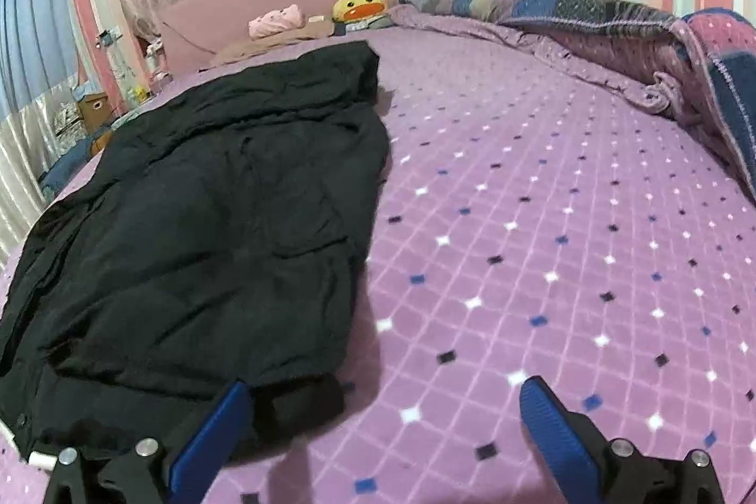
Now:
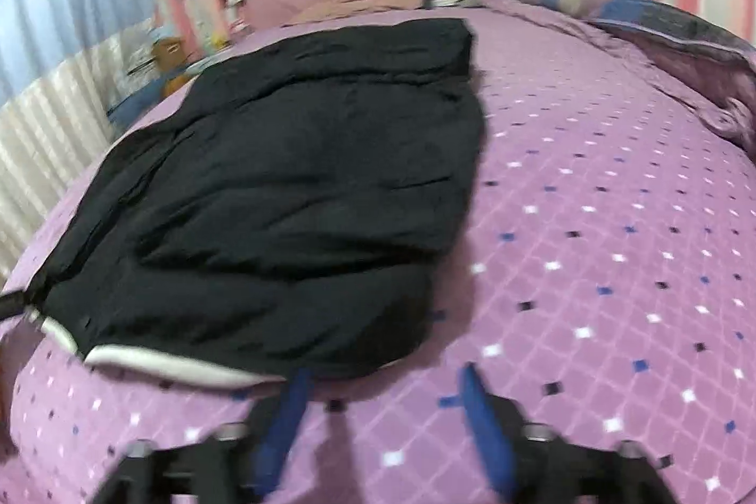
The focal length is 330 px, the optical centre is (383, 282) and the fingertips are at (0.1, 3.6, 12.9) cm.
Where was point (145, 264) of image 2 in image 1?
[60, 370]
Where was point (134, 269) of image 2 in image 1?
[52, 374]
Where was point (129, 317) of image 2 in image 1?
[53, 423]
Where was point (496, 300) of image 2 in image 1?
[410, 358]
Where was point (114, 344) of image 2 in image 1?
[51, 453]
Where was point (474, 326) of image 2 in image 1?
[386, 393]
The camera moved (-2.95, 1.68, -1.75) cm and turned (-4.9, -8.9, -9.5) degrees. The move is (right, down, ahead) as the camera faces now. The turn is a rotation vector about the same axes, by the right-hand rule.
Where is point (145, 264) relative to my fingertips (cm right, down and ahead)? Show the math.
In image 1: (60, 370)
Lens distortion: too large to triangulate
Depth by eye ≈ 15.6 cm
Right of the camera ≈ -14.0 cm
Down from the camera ≈ -1.0 cm
From the fingertips = (right, down, depth) − fingertips = (-14.0, -1.0, 15.6) − (0.1, 3.6, 12.9) = (-14.1, -4.6, 2.7) cm
If I closed now, would that point be between the fingertips? no
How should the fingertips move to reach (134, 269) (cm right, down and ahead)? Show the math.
In image 1: (52, 374)
Lens distortion: too large to triangulate
Depth by eye ≈ 15.6 cm
Right of the camera ≈ -14.9 cm
Down from the camera ≈ -0.8 cm
From the fingertips = (right, down, depth) − fingertips = (-14.9, -0.8, 15.6) − (0.1, 3.6, 12.9) = (-15.0, -4.4, 2.7) cm
If I closed now, would that point be between the fingertips? no
